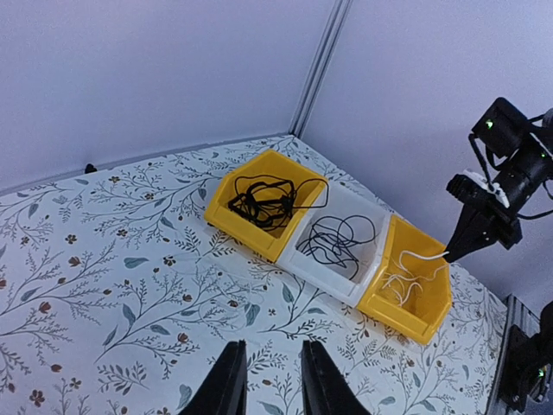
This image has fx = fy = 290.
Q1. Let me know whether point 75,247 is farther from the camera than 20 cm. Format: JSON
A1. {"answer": true}

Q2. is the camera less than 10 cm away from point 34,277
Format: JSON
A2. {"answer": false}

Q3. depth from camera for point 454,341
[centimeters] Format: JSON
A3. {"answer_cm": 38.0}

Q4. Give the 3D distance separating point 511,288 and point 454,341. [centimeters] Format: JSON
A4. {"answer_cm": 30.9}

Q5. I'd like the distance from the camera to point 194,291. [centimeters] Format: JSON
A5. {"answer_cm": 33.9}

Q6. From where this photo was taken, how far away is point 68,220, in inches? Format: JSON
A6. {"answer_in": 13.8}

